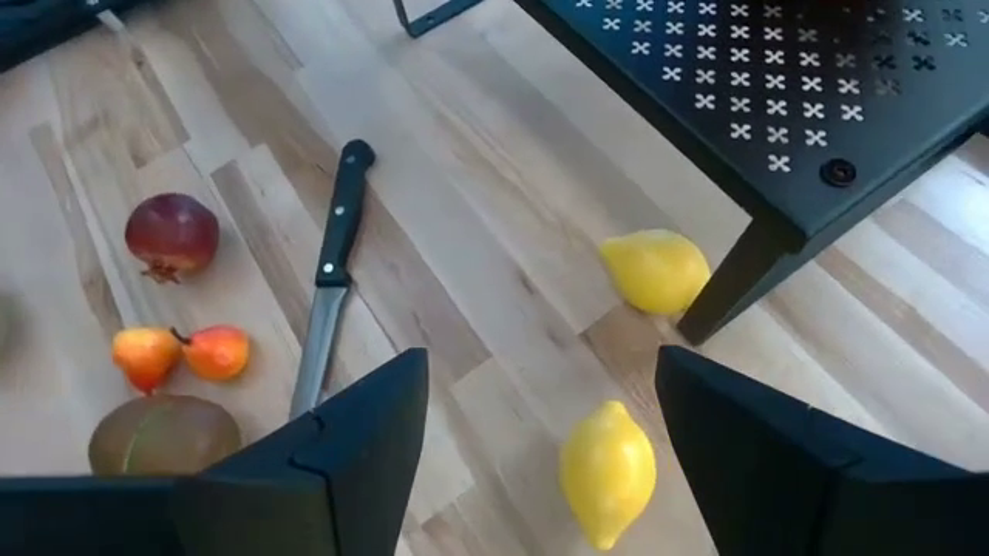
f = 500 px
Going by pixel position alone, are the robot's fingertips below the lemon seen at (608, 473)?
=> no
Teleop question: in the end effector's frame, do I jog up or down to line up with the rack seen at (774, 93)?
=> up
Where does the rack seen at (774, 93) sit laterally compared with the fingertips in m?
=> 0.079 m right
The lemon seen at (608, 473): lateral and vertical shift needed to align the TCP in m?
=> 0.034 m right, then 0.101 m down
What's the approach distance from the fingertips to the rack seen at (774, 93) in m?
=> 0.081 m
